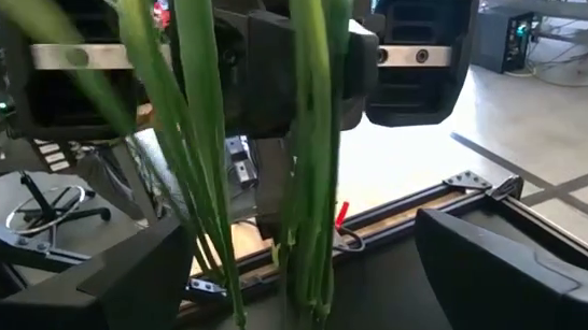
Point (123, 272) is how far from the camera? Measure in meters. Number only.
0.06

Looking at this photo, what's the depth of point (374, 167)? Measure in meters. Number only.
2.23

What is the depth value of point (113, 202)? Measure in meters. Number only.
1.81

What distance is point (129, 205) from the camera at? Measure in meters. Number only.
1.83

What's the depth of point (515, 272) in this frame? Measure in meters. Number only.
0.07

